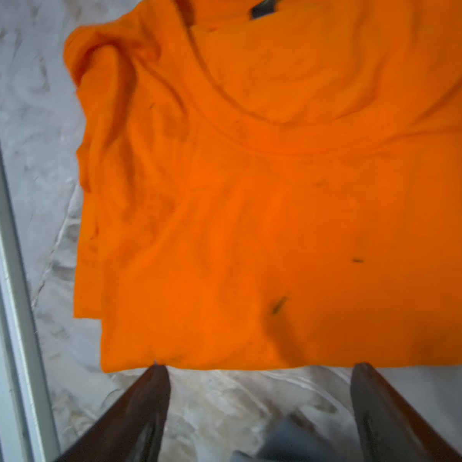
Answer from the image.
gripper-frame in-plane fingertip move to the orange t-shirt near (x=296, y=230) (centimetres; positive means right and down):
1.9, -2.2
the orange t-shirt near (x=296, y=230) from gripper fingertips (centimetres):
7.5
